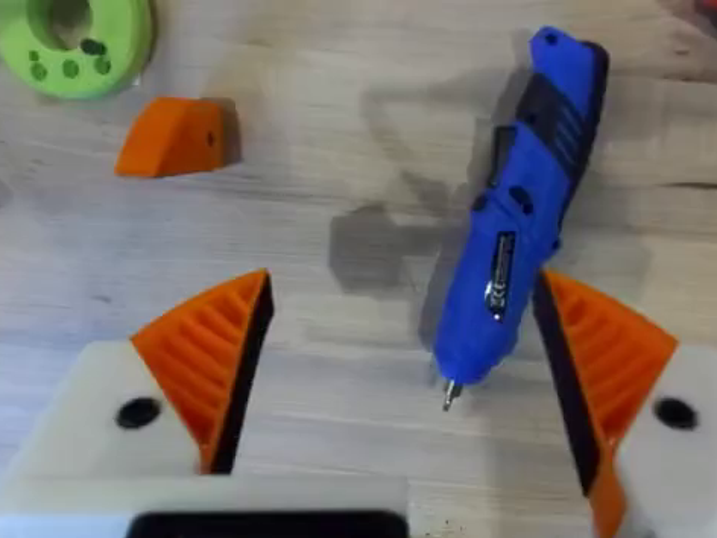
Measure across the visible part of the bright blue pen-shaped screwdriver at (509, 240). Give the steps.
Physical span: about 19.9 cm
Opposite edges: (464, 385), (572, 38)
Span in the image = sqrt((572 - 464)^2 + (385 - 38)^2) = 363 px
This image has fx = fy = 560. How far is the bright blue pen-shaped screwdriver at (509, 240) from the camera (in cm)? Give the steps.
Depth = focal length * physical span / span in the image = 560 * 19.9 / 363 = 30.7 cm
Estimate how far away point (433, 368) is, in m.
0.367
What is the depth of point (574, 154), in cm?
29.7
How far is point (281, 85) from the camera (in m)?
0.331
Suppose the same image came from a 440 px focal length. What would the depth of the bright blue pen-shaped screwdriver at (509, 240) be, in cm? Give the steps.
Depth = focal length * physical span / span in the image = 440 * 19.9 / 363 = 24.1 cm
